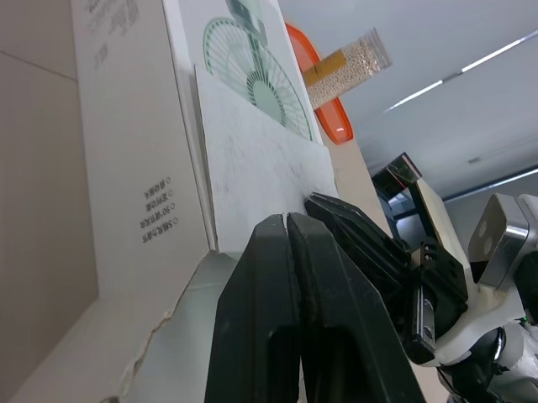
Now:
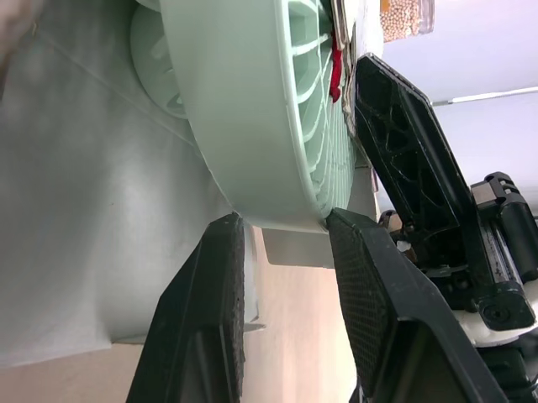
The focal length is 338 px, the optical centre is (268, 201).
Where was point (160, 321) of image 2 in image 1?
on the gripper
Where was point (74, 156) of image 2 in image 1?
[161, 346]
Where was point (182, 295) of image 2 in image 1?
on the gripper
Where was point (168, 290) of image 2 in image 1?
on the gripper
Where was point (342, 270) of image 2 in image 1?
on the gripper
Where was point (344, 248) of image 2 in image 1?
on the gripper
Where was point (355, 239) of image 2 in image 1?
on the gripper
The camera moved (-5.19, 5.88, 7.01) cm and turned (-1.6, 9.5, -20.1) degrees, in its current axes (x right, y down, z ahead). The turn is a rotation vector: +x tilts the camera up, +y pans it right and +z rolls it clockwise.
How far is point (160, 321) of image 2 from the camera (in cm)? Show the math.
In image 1: it moves with the camera, so can't triangulate
Estimated depth ≈ 6.1 cm
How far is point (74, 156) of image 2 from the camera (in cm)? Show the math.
In image 1: (161, 346)
Lens distortion: small
Corrected for the turn = (161, 346) rotated by (1.6, -9.5, 20.1) degrees = (51, 288)
Parallax in y = 288 − 156 = 132 px
Pixels from centre = 288 − 201 = 87 px
Depth = (focal length × move down − pixels from centre × move ahead) ÷ parallax = (338 × 5.88 − 87 × 7.01) ÷ 132 = (1987.44 − 609.87) ÷ 132 = 1377.57 ÷ 132 = 10.4 cm
